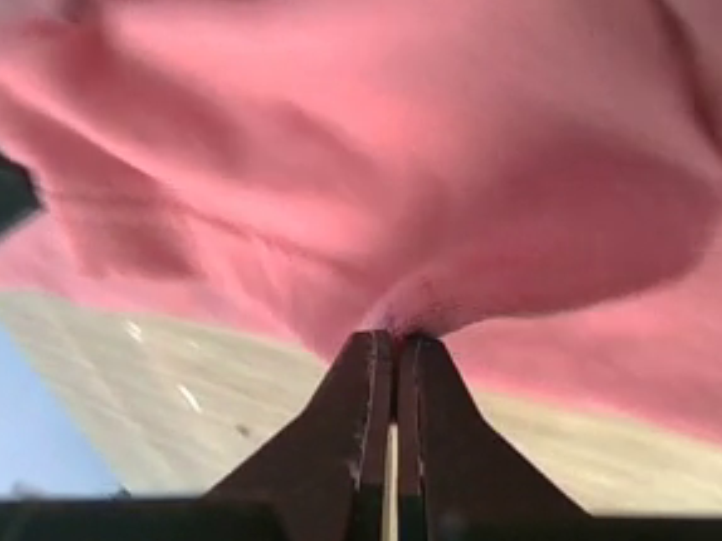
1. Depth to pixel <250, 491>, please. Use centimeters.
About 8.4 centimeters
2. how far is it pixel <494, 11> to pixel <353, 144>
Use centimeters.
About 6.3 centimeters
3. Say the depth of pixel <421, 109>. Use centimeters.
About 17.5 centimeters
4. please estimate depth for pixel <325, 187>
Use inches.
About 8.6 inches
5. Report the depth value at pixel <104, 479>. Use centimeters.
About 91.6 centimeters
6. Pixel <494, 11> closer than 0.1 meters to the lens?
Nope
